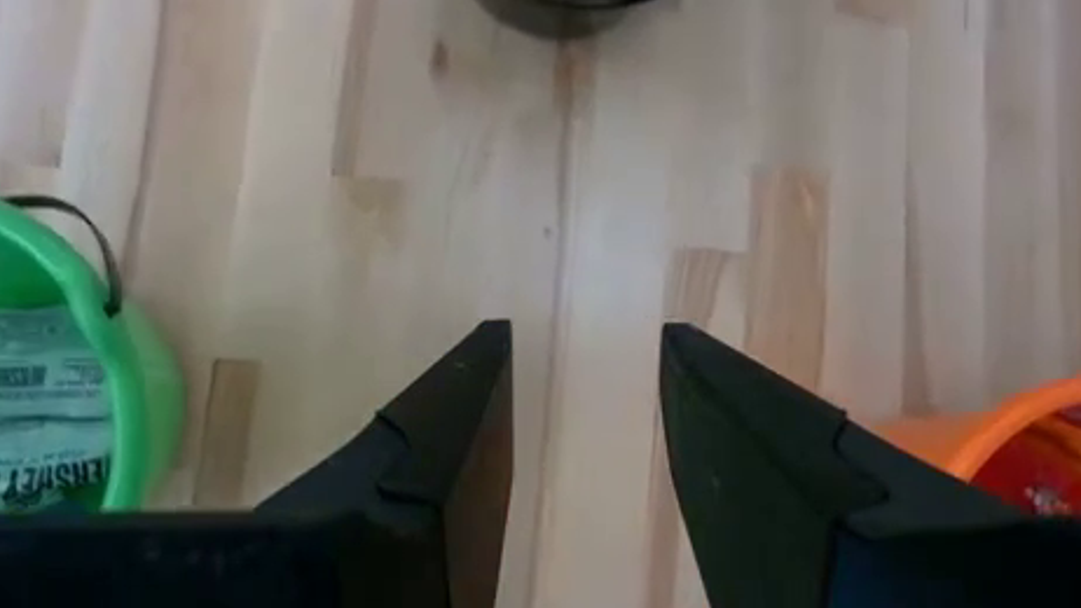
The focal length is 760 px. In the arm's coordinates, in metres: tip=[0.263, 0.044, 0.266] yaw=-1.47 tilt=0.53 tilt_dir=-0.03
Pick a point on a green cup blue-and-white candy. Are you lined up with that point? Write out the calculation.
Green cup blue-and-white candy: pixel (24, 415)
Where the gripper would land: (503, 359)
Error right in the image ≈ -0.202 m
Error up in the image ≈ -0.024 m
Image right, in the arm's axes = (cos(yaw), sin(yaw)) = (cos(-1.47), sin(-1.47)) = (0.101, -0.995)
Image up, in the arm's axes = (-sin(yaw), cos(yaw)) = (0.995, 0.101)
Move = error right × image right + error up × image up = -0.202 × (0.101, -0.995) + (-0.024) × (0.995, 0.101) = (-0.044, 0.199) m
Target = tip + move = (0.263, 0.044) + (-0.044, 0.199) = (0.219, 0.243) m
Distance to move = √((-0.044)² + 0.199²) = 0.204 m
Lined up (within 0.02 m)? 0.204 ≥ 0.02, so no
